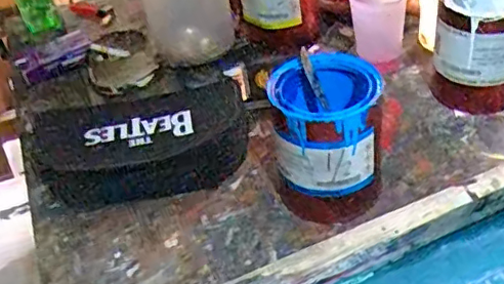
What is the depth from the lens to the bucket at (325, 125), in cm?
61.6
